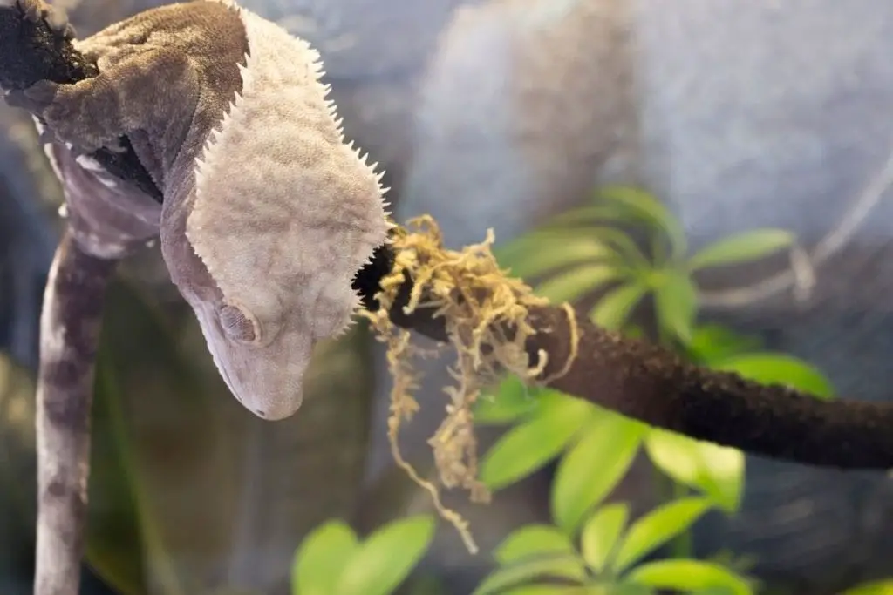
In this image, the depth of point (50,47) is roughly 10.3 cm.
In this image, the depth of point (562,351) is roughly 13.4 cm.
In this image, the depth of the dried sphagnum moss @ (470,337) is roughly 13.0 cm.
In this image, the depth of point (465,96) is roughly 18.7 cm.
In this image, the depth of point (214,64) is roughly 11.2 cm.
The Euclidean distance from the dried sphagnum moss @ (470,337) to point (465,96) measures 7.3 cm.
